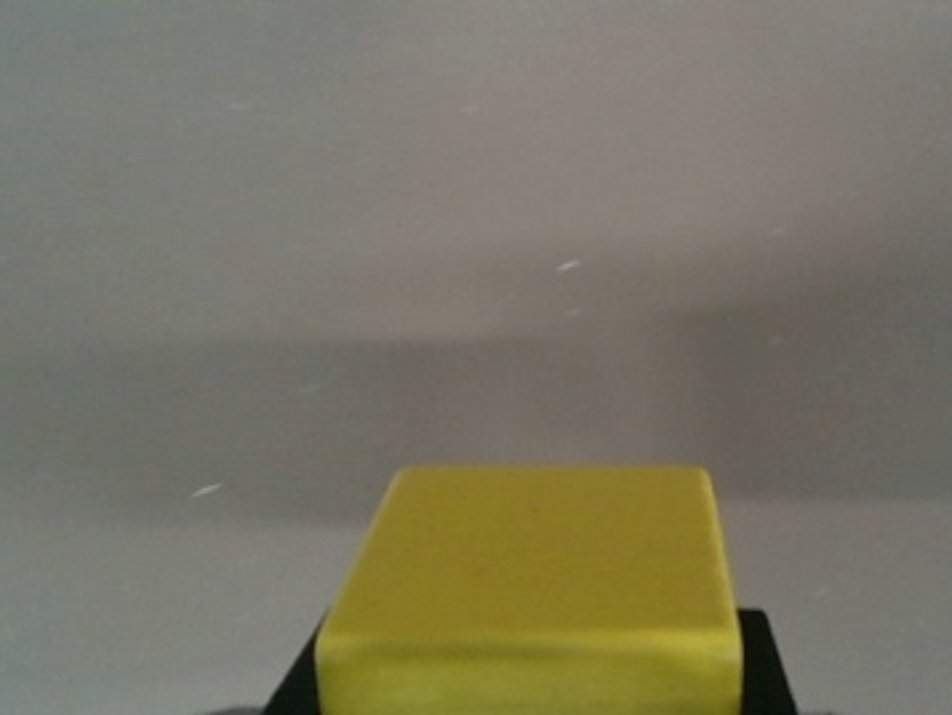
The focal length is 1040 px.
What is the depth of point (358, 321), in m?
0.225
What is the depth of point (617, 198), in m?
0.209
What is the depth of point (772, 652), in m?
0.140
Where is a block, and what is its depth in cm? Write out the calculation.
Location: (529, 644)
Edge pixels: (321, 696), (740, 696)
Size in the image = 740 - 321 = 419 px
Physical size ≈ 4.9 cm
Depth = focal length · physical size / size in the image = 1040 · 4.9 / 419 = 12.2 cm
